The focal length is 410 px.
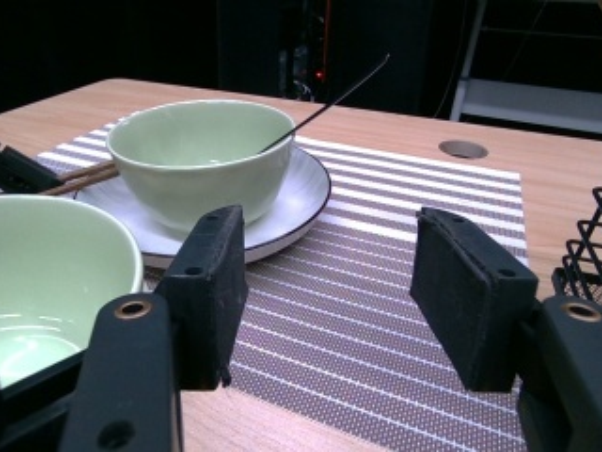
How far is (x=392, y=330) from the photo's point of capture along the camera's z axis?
22.1cm

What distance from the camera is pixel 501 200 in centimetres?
33.9

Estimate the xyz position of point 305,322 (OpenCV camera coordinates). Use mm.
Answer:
(3, 53, 225)

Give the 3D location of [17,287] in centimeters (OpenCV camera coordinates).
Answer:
(-12.3, 2.7, 17.5)

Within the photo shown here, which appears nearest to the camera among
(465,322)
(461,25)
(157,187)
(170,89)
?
(465,322)

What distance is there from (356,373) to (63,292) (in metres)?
0.139

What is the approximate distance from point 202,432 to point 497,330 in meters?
0.143

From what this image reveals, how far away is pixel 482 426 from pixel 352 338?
70mm

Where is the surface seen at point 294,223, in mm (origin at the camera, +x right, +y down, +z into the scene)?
(-5, -2, 287)

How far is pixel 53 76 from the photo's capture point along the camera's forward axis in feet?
3.978

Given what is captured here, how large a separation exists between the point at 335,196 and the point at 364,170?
0.058 metres

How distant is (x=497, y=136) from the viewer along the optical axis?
46.1cm

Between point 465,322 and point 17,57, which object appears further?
point 17,57

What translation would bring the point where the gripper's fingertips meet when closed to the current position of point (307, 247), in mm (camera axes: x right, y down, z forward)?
(-3, 8, 169)

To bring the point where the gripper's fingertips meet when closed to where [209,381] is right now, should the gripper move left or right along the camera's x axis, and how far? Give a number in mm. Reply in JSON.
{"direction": "left", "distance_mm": 24}

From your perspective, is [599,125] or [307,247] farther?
[599,125]

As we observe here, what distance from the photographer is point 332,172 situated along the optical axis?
0.378 metres

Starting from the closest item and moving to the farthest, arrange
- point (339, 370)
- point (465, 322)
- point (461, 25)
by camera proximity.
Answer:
point (465, 322), point (339, 370), point (461, 25)

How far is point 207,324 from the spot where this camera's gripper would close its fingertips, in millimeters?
48

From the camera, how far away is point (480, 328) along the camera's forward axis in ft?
0.249

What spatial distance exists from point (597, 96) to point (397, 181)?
1621 mm

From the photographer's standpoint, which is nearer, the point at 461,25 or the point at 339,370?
the point at 339,370

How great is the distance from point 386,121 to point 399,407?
15.05 inches

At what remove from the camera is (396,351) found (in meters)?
0.210

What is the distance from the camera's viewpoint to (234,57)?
1458 millimetres

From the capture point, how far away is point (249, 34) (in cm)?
148.5

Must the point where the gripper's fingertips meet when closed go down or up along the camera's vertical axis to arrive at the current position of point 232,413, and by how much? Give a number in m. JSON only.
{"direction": "down", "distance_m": 0.076}
